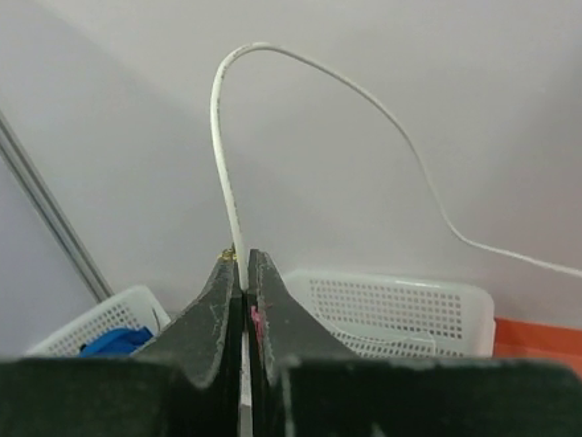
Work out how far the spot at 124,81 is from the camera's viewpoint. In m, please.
It's roughly 0.759 meters from the lens.

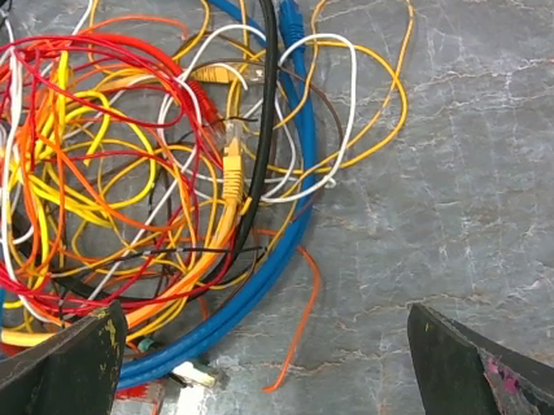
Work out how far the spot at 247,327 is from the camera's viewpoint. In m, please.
It's roughly 0.256 meters from the lens.

